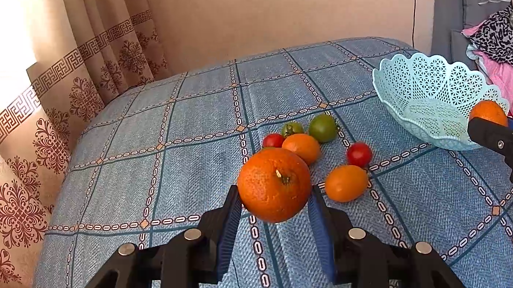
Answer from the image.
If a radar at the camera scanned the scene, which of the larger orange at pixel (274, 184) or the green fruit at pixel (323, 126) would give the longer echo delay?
The green fruit.
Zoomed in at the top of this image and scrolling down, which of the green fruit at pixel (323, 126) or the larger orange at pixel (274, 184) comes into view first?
The green fruit.
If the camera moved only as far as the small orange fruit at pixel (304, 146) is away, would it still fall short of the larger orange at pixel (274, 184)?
No.
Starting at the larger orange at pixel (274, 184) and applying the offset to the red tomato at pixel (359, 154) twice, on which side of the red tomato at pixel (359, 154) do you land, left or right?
Right.
